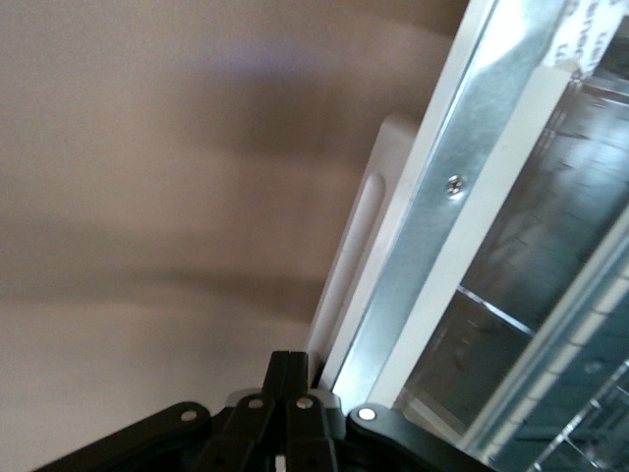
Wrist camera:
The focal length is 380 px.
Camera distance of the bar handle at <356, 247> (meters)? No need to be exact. That's 0.14 meters.
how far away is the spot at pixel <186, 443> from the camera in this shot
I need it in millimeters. About 96 millimeters.
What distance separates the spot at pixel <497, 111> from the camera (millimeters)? About 94 millimeters.
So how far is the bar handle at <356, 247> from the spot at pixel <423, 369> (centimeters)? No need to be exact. Roughly 15 centimeters in a straight line.
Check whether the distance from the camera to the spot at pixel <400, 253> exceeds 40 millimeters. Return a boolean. true
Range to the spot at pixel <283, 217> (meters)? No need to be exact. I'd say 0.19 meters.
